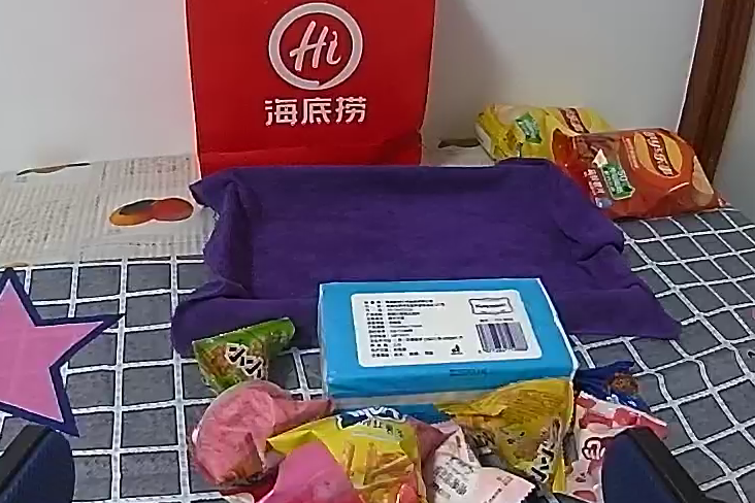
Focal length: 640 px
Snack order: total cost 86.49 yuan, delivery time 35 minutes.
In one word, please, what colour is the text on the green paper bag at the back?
White, though the bag is red.
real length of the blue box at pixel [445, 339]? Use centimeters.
15.8
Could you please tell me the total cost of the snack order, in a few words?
86.49 yuan
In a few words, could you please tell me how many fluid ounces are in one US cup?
Eight fluid ounces
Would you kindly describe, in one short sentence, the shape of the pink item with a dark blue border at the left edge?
It is shaped like a star.
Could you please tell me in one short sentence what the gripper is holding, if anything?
The gripper does not appear to be holding anything.
